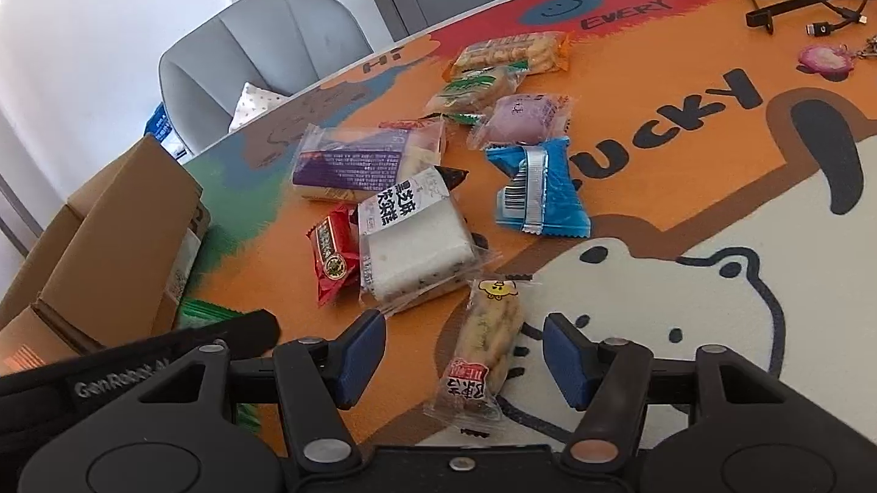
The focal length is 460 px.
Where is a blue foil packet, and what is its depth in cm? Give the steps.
Pixel: (538, 203)
Opposite edges: (531, 145), (545, 235)
Apparent size = sqrt((545 - 531)^2 + (235 - 145)^2) = 91 px
Real size ≈ 4.1 cm
Distance = focal length * real size / apparent size = 460 * 4.1 / 91 = 20.7 cm
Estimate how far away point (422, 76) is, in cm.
41.7
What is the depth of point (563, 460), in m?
0.055
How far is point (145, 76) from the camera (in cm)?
167.2
